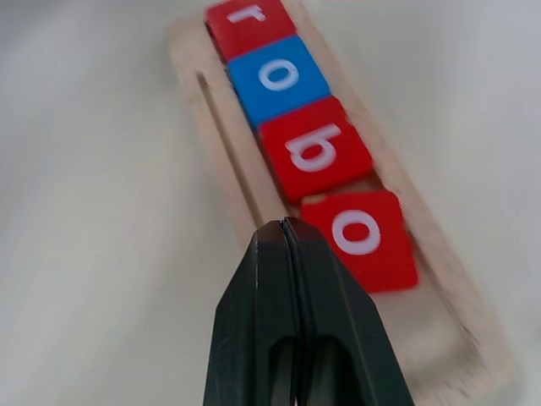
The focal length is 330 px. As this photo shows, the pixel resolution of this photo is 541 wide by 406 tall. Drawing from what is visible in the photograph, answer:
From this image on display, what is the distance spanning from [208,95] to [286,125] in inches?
1.55

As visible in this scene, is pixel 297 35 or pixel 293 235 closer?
pixel 293 235

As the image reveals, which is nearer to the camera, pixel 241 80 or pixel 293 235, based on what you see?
pixel 293 235

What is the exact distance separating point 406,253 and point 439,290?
0.68 inches

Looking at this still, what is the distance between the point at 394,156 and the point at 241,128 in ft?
0.19

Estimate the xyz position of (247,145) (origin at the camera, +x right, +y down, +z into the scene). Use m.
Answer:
(-0.007, -0.021, 0.125)

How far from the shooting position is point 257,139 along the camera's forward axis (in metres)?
0.12

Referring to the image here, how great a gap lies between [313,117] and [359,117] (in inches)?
0.73

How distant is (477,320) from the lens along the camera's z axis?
0.317 ft

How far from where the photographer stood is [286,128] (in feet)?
0.39

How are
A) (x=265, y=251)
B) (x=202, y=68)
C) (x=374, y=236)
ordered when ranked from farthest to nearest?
(x=202, y=68) > (x=374, y=236) > (x=265, y=251)

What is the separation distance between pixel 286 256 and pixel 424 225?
0.06 m

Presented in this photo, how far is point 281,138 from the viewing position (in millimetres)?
118

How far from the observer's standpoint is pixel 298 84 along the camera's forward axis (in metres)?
0.12

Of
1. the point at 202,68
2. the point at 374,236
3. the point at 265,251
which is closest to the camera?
the point at 265,251

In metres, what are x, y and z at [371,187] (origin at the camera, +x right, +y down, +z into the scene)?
(0.036, -0.005, 0.114)

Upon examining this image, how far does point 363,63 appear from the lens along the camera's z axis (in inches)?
5.56

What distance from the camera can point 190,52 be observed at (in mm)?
145

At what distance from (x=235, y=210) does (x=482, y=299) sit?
0.270 feet

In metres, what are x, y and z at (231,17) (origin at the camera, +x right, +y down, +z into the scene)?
(-0.015, -0.080, 0.143)

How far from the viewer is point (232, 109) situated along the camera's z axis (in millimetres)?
132

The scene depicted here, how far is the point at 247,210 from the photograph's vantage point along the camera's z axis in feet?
0.38
